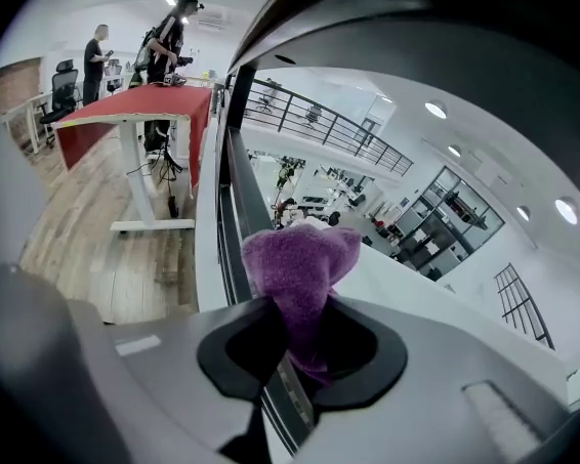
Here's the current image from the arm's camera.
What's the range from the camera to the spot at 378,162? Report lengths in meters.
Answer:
The spot at 378,162 sits about 4.516 m away.
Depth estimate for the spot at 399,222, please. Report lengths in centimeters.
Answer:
Depth: 615.2 cm.
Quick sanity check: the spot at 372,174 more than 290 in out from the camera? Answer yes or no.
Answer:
no
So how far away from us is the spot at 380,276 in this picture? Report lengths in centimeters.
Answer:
Looks like 145.6 cm.
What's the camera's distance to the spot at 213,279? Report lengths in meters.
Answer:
Around 0.708 m.
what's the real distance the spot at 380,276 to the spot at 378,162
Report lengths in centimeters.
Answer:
Close to 472.6 cm.
